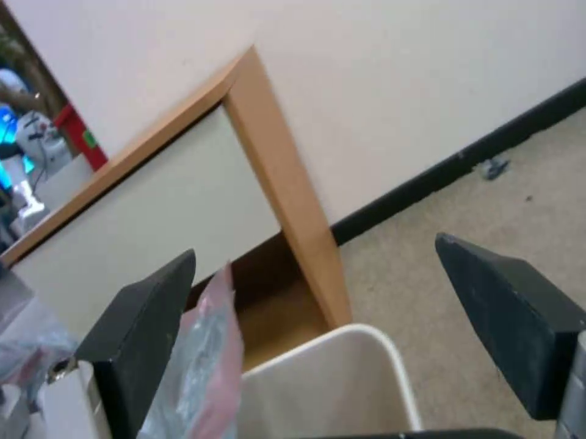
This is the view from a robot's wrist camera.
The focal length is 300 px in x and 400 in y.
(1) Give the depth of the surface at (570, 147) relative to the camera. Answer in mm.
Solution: It's 653 mm away.
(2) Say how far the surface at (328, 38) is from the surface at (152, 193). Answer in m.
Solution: Roughly 0.461 m in a straight line.
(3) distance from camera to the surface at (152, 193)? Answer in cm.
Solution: 40.4 cm.
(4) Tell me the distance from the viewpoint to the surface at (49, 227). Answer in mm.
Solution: I'd estimate 413 mm.
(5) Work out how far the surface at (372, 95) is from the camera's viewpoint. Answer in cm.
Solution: That's 70.8 cm.
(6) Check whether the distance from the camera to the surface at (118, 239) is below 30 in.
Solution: yes
